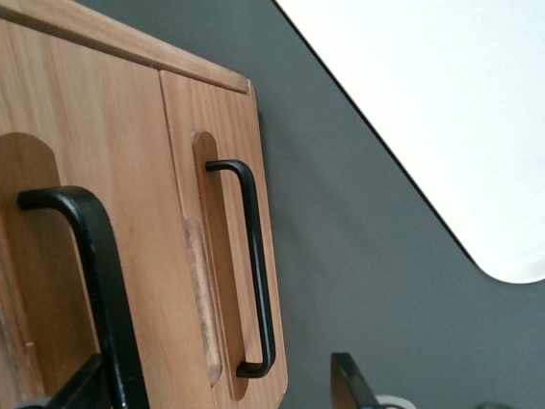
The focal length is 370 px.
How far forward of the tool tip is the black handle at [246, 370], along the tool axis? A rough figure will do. ~13 cm
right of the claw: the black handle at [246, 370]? Yes
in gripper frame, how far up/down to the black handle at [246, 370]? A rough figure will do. Down by 7 cm
